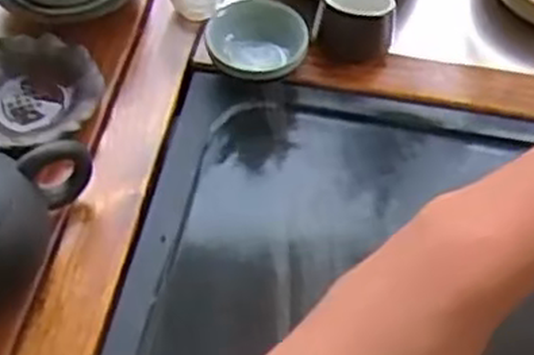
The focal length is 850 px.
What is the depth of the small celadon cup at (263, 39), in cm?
54.7
